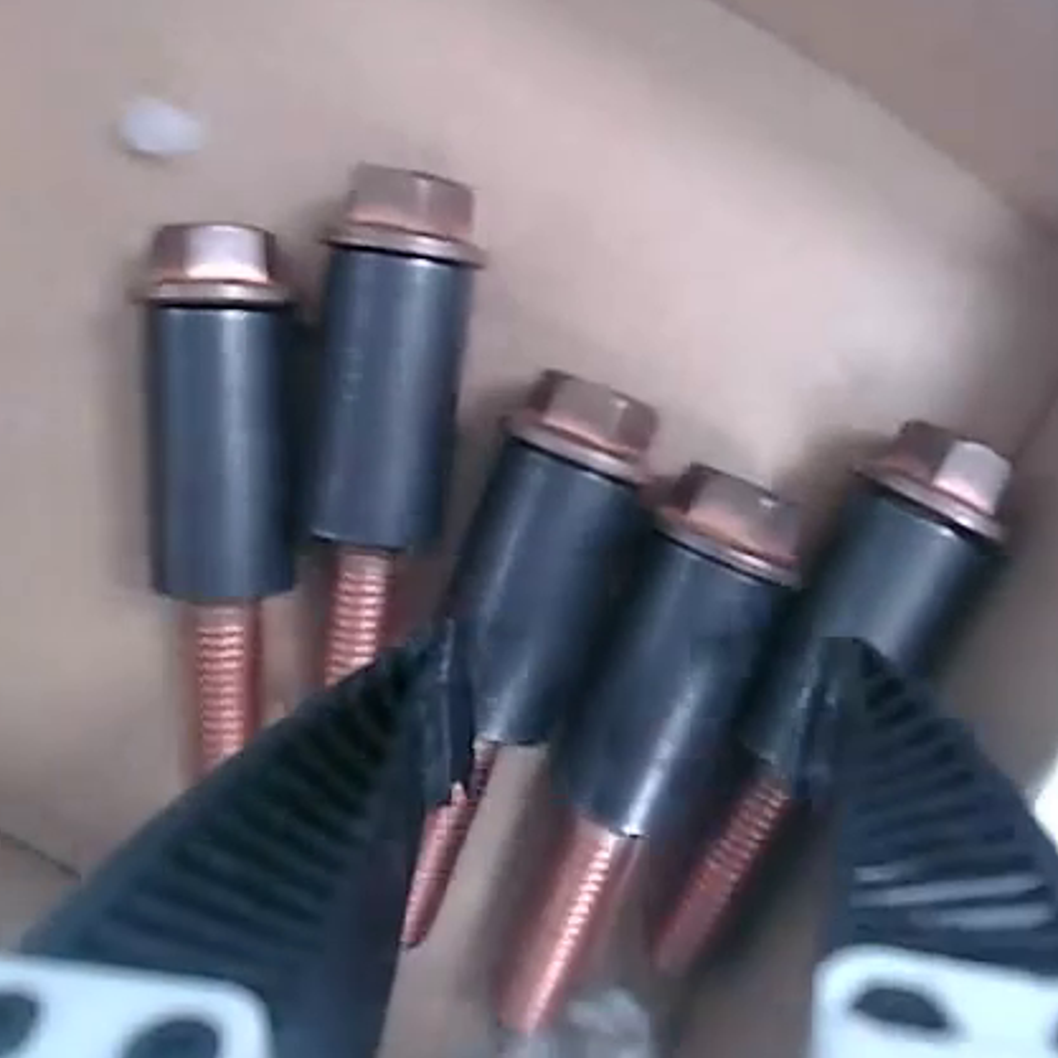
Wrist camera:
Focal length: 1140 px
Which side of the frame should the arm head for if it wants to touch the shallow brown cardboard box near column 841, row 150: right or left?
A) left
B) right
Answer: B) right
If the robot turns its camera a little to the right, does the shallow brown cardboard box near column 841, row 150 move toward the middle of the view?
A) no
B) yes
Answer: B) yes
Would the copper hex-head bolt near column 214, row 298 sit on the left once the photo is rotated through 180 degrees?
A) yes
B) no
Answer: B) no
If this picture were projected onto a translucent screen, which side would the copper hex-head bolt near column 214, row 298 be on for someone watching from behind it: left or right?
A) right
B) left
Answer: A) right
